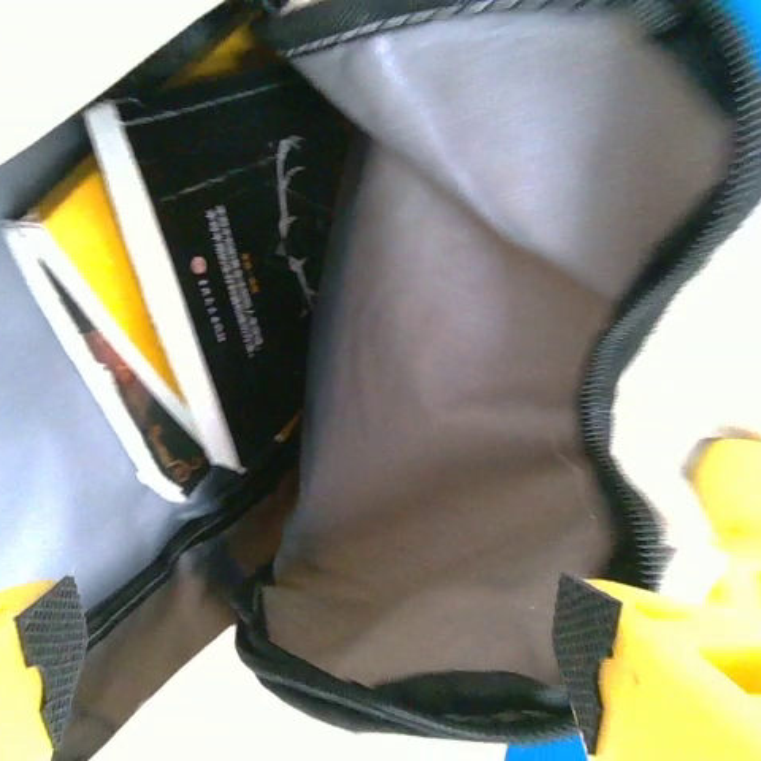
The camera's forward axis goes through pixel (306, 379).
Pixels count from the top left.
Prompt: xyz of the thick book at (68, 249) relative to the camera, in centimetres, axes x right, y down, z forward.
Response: (-8.3, -4.5, 21.6)

